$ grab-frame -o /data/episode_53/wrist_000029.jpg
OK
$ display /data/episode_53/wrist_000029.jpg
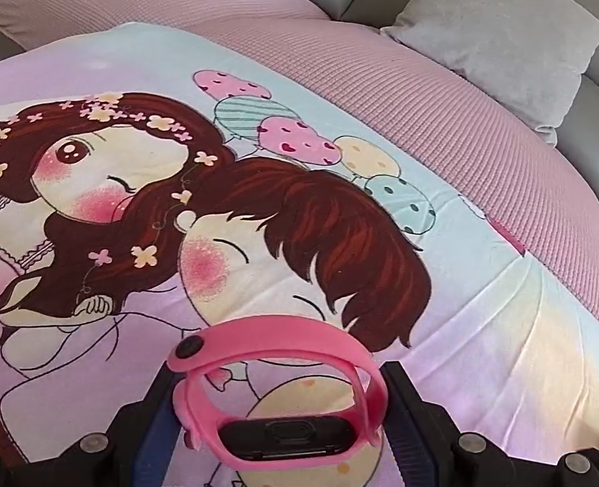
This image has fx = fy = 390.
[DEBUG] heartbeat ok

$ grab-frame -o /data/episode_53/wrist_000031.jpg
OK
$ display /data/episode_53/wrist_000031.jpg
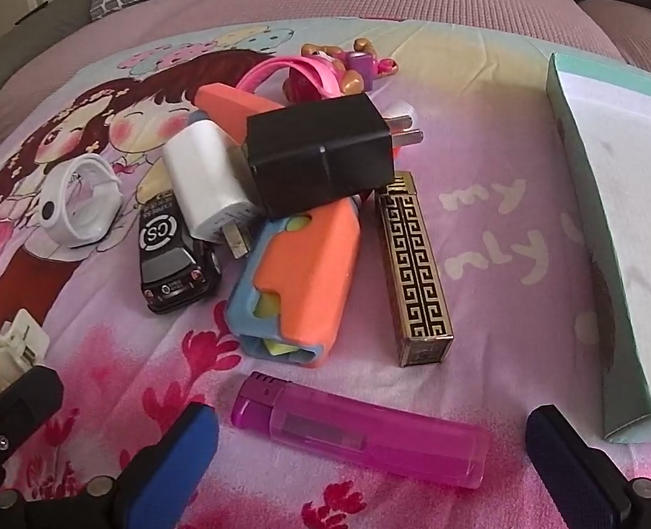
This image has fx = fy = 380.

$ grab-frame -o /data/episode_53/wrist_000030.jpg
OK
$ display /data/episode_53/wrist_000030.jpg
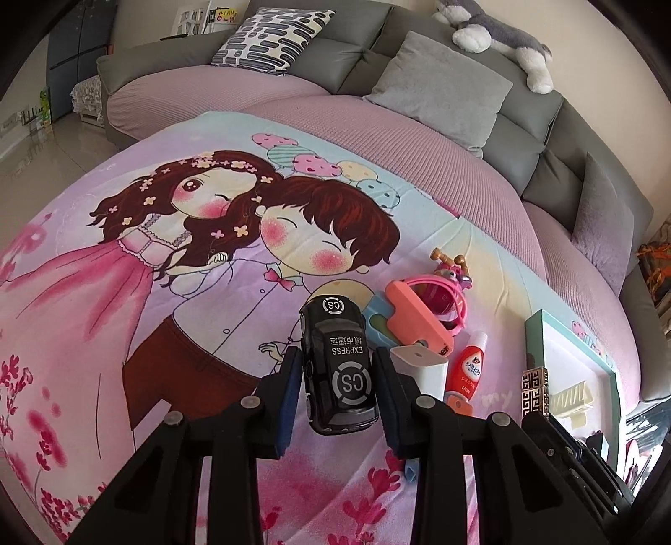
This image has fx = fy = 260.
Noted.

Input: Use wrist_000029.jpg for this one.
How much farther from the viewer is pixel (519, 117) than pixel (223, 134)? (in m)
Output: about 0.37 m
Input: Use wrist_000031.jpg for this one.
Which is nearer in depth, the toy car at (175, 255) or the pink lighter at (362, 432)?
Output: the pink lighter
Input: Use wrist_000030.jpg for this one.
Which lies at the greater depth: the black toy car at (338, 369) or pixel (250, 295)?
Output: pixel (250, 295)
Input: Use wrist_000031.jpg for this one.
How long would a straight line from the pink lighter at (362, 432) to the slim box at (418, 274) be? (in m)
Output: about 0.05 m
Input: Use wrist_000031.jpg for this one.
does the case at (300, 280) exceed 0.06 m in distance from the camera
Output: yep
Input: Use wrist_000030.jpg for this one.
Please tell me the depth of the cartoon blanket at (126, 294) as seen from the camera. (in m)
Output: about 0.15 m
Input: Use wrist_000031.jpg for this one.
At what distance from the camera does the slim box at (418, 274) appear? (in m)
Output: about 0.12 m
